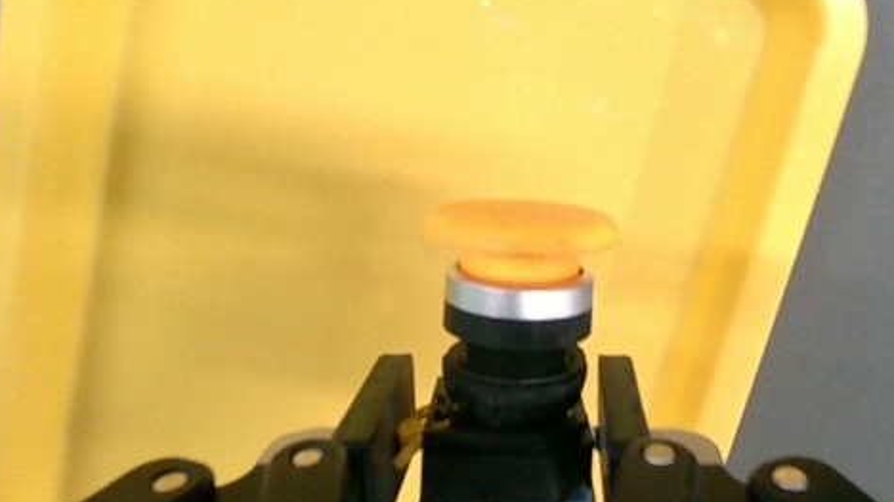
With the yellow tray at pixel (304, 14) as the goal, is the required motion of the round yellow-orange cap at pixel (516, 243) to the left or to the right in the image?
left
Imagine the robot picked up the yellow tray at pixel (304, 14) and placed it at the round yellow-orange cap at pixel (516, 243). Would it have moved the object closer to the camera or farther from the camera?
closer
Does the round yellow-orange cap at pixel (516, 243) need to move down or up in the image so that it reaches the yellow tray at pixel (304, 14)?
up
